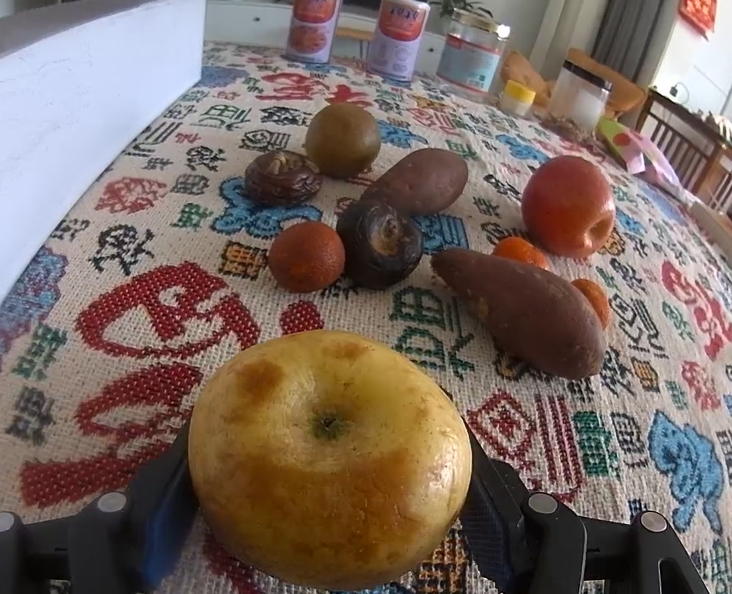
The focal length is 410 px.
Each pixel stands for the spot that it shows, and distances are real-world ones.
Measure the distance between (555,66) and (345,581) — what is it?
3039 mm

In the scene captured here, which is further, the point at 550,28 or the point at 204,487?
the point at 550,28

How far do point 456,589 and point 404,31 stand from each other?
0.553 meters

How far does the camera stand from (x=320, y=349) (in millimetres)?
88

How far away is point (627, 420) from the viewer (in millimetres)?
167

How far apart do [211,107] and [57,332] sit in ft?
0.840

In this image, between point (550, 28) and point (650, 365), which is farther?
point (550, 28)

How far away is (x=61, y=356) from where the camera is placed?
0.395 feet

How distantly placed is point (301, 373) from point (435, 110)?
43.4cm

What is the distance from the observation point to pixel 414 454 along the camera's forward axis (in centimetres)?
7.4

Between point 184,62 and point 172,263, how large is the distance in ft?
0.823

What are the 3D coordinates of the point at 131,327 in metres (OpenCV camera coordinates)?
(-0.091, 0.011, 0.139)

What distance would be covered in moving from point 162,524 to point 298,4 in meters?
0.566

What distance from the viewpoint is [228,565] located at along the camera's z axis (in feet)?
0.301

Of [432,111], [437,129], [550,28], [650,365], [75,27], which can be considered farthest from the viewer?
[550,28]

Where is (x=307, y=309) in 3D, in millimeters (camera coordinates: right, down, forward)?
(-25, 5, 170)

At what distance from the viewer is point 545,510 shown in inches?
2.90

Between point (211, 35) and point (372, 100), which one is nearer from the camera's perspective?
point (372, 100)

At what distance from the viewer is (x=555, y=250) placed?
0.244 m

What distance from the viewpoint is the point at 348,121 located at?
0.763 ft

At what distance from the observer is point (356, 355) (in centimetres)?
8.8

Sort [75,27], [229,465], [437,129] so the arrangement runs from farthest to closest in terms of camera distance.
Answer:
[437,129] > [75,27] > [229,465]

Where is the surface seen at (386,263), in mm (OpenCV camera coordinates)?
(9, -15, 176)
